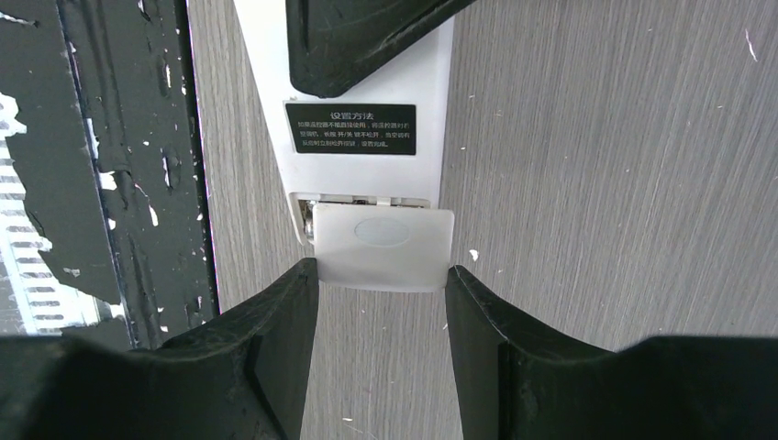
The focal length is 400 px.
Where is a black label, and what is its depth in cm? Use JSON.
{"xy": [336, 128], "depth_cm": 11.4}
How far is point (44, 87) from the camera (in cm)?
22.6
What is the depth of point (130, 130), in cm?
24.3
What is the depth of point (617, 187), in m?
0.302
